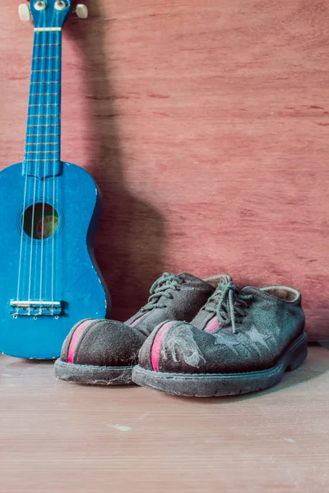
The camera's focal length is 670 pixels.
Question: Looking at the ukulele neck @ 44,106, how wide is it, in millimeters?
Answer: About 40 millimeters across.

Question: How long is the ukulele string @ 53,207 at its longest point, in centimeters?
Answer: 38.0 centimeters, roughly.

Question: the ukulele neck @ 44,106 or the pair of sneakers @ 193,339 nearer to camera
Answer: The pair of sneakers.

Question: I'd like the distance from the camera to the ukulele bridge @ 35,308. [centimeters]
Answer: Approximately 83.0 centimeters.

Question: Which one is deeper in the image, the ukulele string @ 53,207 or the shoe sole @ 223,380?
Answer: Farther: the ukulele string

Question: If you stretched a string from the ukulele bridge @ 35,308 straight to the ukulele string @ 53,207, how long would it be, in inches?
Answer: roughly 5.2 inches

